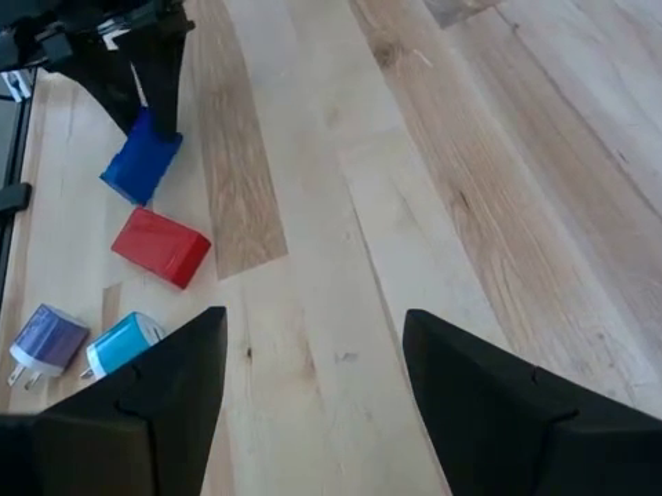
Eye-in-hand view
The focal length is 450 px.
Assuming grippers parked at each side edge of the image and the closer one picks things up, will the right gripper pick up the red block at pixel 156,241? no
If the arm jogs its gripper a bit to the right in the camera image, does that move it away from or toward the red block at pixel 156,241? away from
